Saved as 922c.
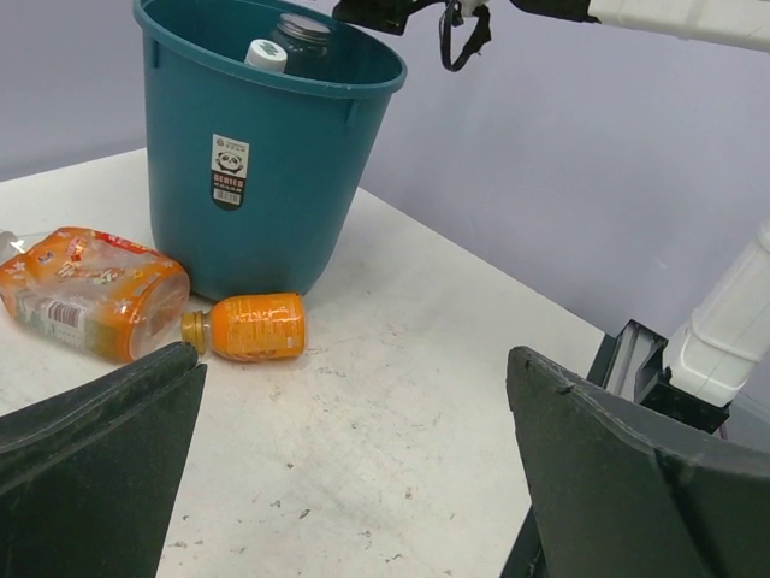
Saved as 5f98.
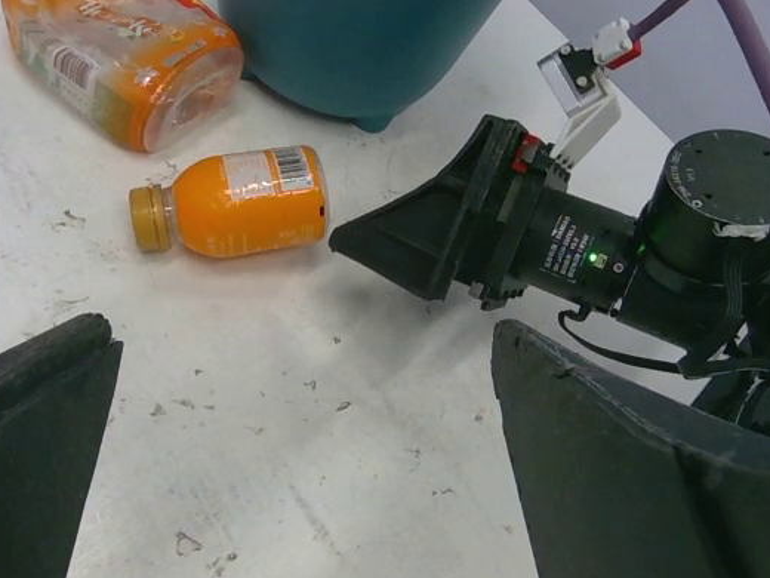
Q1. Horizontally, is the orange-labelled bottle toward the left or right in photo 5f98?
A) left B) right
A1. A

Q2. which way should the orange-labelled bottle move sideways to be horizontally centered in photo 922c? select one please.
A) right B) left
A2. A

